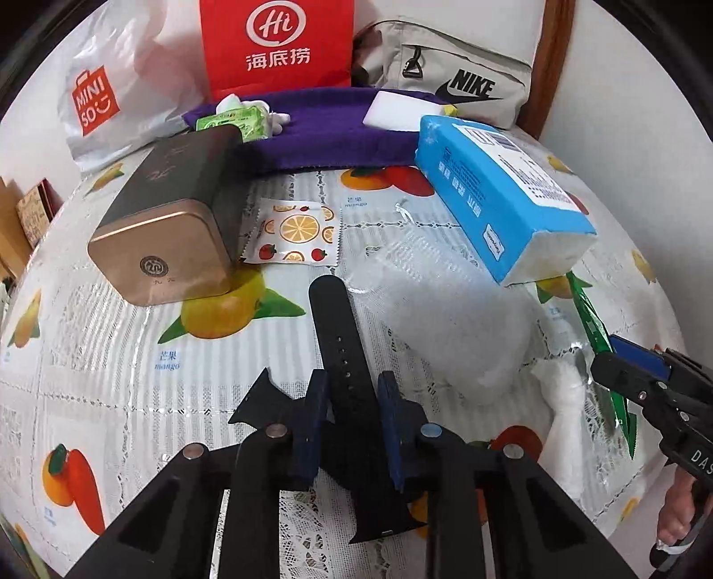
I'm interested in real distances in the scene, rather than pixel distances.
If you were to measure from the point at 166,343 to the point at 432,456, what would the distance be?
0.14m

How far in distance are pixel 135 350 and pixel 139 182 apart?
10.1 cm

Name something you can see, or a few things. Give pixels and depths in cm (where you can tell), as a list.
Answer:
- white sponge (398,109): 23.1 cm
- red paper bag (276,45)
- clear plastic bag (446,312)
- fruit-print sachet (297,231): 17.7 cm
- gold-ended tin (172,226): 10.3 cm
- black strap (338,329): 13.9 cm

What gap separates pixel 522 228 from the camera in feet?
0.42

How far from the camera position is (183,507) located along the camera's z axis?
4.2cm

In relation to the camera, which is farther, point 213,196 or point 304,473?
point 213,196

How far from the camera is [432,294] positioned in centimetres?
15.7

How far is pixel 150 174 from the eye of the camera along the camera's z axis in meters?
0.12

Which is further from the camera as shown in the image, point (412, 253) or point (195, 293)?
point (412, 253)

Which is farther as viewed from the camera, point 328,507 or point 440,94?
point 440,94

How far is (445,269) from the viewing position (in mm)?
169

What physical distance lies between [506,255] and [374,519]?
16.1 cm

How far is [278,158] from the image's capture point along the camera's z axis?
0.658ft

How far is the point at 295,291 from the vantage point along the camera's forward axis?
153 millimetres

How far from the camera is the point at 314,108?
1.044 feet

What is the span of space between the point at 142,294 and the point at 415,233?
18.8 centimetres

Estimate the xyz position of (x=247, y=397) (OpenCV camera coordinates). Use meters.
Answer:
(-0.049, 0.042, 0.119)

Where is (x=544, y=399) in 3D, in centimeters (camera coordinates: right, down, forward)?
(11.3, 5.3, 12.5)
